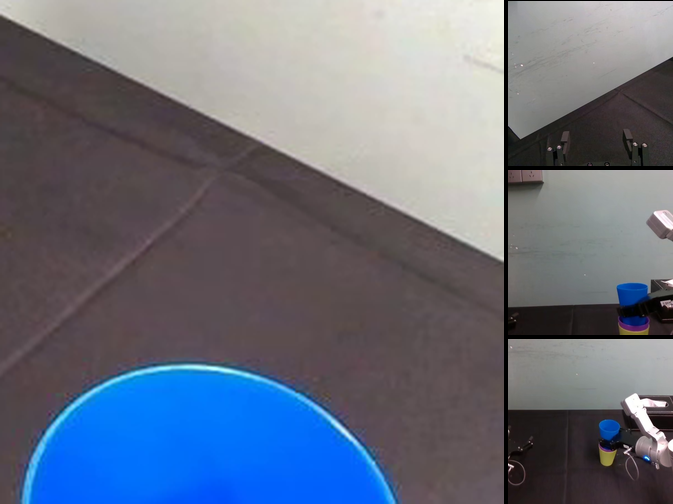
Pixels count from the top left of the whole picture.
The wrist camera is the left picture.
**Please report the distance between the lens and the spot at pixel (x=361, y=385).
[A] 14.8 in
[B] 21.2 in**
[A]

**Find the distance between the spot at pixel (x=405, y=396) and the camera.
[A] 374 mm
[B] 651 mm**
[A]

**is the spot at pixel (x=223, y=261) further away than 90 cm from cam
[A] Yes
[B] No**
[B]

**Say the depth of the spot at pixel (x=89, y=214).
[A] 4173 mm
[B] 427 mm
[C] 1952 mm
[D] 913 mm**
[B]

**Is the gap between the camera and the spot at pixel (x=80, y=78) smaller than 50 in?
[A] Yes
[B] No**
[A]

